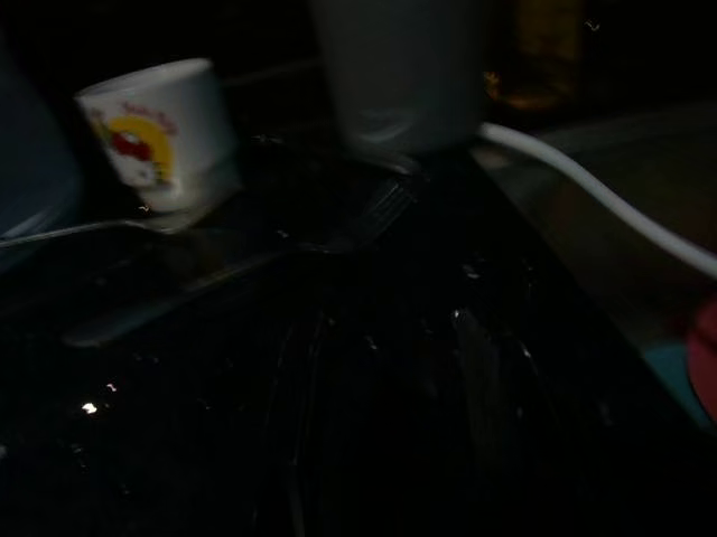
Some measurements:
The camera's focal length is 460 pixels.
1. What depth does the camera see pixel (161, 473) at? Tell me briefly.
The camera is 14.3 cm from pixel (161, 473).
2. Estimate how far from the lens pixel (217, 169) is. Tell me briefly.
Pixel (217, 169) sits about 30.0 cm away.
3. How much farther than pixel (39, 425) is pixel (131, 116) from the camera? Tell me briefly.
About 9.5 cm further away.
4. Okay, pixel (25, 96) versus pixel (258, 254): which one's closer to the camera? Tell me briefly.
It looks like pixel (258, 254) is nearer.
